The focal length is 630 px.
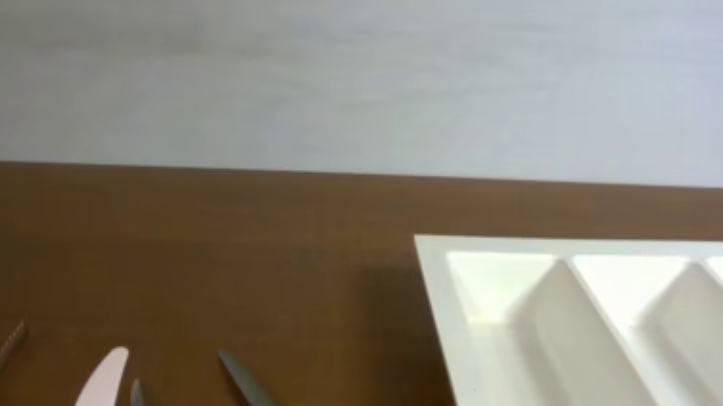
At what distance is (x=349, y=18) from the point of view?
564 mm

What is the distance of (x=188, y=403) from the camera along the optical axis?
327 mm

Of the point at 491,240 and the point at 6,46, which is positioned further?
the point at 6,46

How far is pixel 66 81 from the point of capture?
0.58 meters

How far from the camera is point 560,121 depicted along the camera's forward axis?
611 millimetres

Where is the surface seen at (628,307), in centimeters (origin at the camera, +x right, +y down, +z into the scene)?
(17.1, 6.9, 41.8)

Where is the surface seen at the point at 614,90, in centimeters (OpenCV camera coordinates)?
(22.6, -10.0, 60.0)

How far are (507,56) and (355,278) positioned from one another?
26.1cm

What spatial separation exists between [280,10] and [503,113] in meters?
0.23

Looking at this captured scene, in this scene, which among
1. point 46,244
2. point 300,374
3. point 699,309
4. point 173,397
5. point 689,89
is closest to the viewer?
point 173,397

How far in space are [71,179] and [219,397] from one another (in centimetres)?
34.1

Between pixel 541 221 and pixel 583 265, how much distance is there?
151mm

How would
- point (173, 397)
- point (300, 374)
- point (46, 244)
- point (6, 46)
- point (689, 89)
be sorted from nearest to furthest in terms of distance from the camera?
1. point (173, 397)
2. point (300, 374)
3. point (46, 244)
4. point (6, 46)
5. point (689, 89)

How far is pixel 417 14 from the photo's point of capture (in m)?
0.56

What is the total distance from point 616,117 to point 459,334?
368mm

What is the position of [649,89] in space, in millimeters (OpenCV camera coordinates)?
(256, -101, 601)

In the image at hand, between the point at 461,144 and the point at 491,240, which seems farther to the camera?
the point at 461,144

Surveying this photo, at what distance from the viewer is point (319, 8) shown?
560mm

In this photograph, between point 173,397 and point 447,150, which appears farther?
point 447,150

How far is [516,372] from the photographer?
37.3cm

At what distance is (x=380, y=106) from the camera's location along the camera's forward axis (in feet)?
1.96

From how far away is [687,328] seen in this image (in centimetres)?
40.1

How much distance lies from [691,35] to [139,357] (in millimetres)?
528
